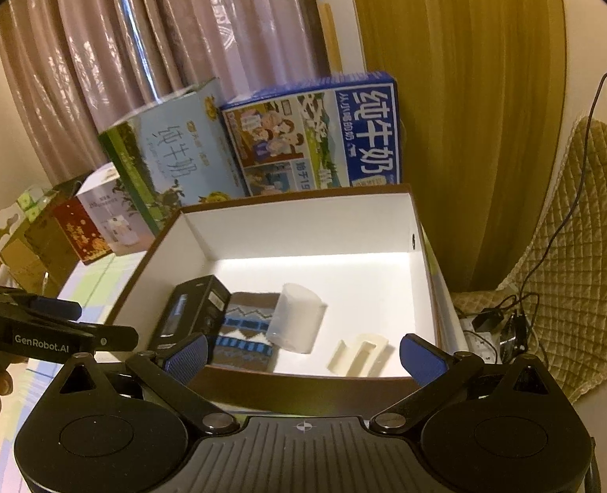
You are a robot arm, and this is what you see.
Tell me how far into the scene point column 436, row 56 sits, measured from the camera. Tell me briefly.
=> Roughly 16.6 inches.
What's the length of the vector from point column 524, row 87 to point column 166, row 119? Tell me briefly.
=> Roughly 27.7 inches in a straight line.
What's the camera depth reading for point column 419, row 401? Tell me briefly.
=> Roughly 2.4 inches from the viewpoint.
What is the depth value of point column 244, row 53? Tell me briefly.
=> About 42.0 inches.
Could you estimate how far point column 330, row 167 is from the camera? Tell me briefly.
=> Roughly 19.3 inches from the viewpoint.
